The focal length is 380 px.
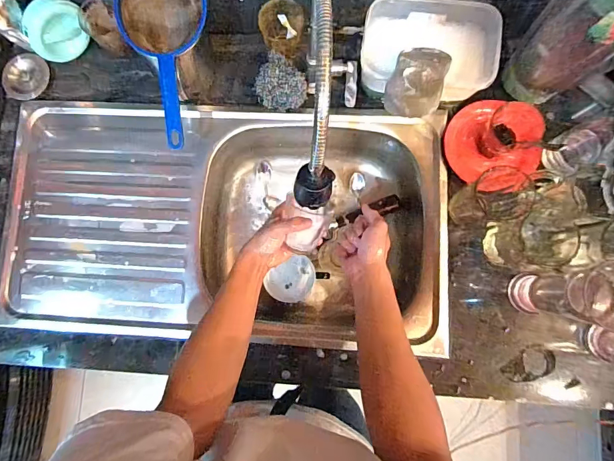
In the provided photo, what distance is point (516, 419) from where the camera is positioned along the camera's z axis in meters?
1.49

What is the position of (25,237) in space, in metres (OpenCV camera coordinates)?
(-0.490, 0.013, 0.621)

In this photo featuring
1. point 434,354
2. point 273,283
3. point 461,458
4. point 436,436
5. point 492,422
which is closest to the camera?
point 436,436

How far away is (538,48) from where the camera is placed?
623mm

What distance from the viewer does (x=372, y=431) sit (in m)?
0.46

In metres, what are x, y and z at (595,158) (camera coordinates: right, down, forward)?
(0.437, -0.110, 0.629)

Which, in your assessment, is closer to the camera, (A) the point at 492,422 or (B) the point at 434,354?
(B) the point at 434,354

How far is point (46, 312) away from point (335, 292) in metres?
0.51

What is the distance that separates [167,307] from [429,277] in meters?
0.43

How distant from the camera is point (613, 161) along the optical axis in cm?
61.2

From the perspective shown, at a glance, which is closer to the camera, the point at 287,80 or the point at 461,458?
the point at 287,80

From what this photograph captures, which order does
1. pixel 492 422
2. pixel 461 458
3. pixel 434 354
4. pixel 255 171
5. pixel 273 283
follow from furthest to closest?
pixel 492 422 → pixel 461 458 → pixel 255 171 → pixel 273 283 → pixel 434 354

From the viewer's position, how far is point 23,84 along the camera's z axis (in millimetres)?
658

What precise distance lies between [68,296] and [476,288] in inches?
26.29

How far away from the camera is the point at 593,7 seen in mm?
460

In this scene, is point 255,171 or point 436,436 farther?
point 255,171

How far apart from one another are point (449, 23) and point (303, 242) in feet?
1.42

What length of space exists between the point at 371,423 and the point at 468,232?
347 mm

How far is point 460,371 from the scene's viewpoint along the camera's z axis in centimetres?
61.9

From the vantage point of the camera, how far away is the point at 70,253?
614 millimetres

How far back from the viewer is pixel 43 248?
613 mm

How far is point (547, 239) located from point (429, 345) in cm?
24.4

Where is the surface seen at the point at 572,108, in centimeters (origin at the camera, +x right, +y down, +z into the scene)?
(42.5, -19.6, 66.1)
